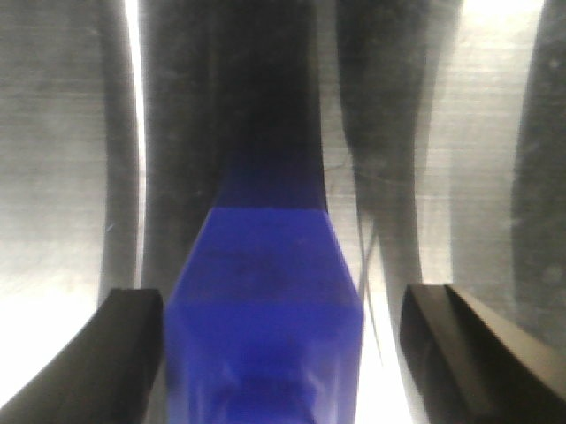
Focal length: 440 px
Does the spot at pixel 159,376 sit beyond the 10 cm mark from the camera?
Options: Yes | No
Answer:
Yes
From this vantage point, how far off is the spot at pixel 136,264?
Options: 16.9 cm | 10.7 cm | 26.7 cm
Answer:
16.9 cm
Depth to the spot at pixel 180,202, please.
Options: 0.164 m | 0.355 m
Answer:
0.164 m
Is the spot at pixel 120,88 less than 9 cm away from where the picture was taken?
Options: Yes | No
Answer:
No
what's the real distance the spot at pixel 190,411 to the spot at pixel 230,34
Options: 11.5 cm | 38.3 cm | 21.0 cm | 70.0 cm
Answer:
11.5 cm
